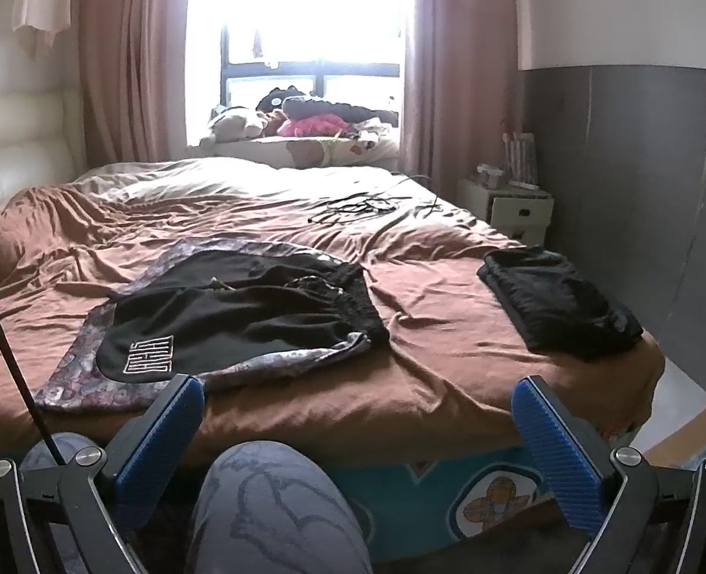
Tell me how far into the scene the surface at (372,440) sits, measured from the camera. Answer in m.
0.389 m.
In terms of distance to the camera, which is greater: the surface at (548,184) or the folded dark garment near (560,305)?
The surface at (548,184).
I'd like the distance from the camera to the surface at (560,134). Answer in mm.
1744 mm.
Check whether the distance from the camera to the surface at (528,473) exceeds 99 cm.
No.
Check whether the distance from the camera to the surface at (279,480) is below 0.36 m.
Yes.
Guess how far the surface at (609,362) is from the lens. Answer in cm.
44.5 cm.
